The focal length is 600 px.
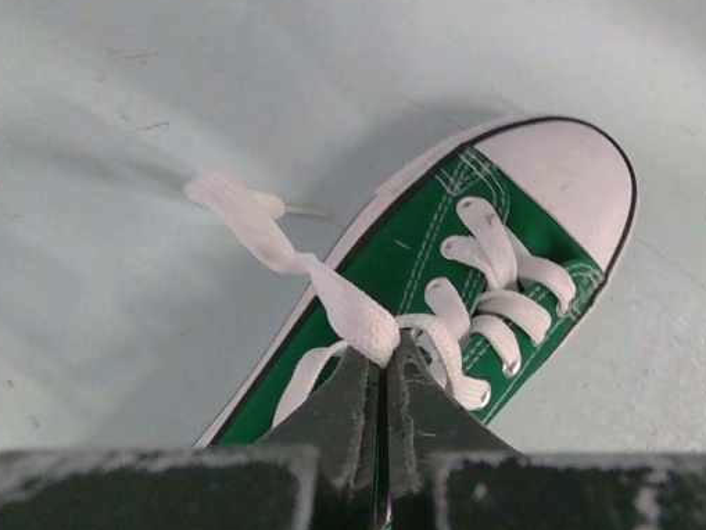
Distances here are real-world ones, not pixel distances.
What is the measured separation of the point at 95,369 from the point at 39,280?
3.7 cm

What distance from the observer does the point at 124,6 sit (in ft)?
0.783

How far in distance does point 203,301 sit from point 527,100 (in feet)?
0.559

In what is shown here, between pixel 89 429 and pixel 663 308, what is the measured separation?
248 mm

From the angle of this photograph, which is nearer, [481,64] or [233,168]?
[233,168]

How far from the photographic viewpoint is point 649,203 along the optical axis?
0.279 metres

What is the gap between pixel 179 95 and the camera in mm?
238

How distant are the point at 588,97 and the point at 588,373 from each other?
13.2 centimetres

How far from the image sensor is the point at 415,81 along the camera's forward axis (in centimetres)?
26.1

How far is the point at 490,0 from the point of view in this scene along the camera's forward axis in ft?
0.908

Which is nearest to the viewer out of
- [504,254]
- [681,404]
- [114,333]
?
[504,254]

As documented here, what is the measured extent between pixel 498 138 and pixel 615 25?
0.123 meters

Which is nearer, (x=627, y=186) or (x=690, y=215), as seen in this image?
(x=627, y=186)

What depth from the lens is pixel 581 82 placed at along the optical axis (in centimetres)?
28.1

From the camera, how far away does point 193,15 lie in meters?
0.244

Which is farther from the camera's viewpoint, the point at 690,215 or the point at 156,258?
the point at 690,215

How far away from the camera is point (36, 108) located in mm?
226

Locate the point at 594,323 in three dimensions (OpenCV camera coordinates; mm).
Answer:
(109, 27, 262)

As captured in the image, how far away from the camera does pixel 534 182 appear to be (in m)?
0.219

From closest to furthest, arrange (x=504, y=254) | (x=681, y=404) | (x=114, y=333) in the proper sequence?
(x=504, y=254) → (x=114, y=333) → (x=681, y=404)

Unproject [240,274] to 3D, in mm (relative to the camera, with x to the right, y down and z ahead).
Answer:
(-42, 3, 232)

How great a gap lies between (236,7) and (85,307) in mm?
133

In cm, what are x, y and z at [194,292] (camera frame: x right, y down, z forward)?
(-5.8, 1.0, 22.7)
